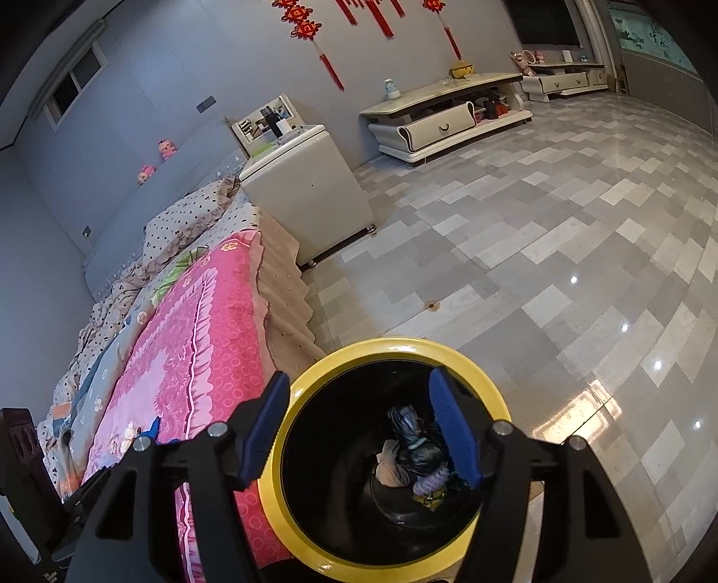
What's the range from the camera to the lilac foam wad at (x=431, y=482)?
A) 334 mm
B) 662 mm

A)

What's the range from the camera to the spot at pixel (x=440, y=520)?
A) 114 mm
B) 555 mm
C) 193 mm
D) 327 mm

D)

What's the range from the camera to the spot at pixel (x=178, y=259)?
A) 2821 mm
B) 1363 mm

B)

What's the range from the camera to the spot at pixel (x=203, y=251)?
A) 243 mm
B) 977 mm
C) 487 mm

B)

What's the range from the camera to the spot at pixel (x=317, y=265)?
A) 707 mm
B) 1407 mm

B)

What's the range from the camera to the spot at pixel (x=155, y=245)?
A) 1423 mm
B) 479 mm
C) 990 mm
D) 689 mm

A)

